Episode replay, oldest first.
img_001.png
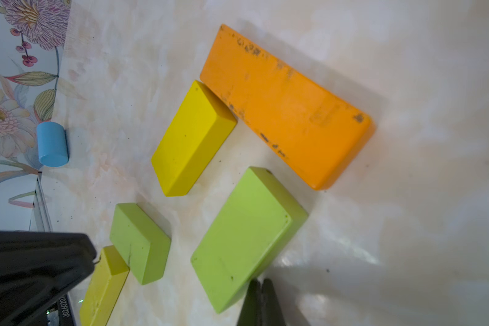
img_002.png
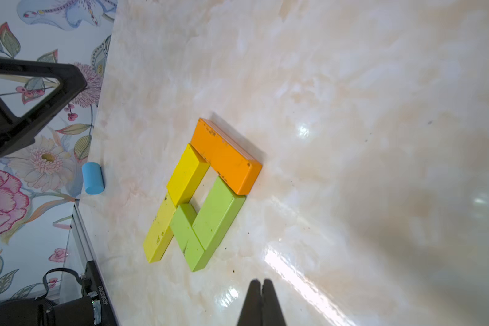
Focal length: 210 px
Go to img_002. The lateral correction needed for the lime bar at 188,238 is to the left.
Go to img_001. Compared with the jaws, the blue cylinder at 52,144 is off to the left.
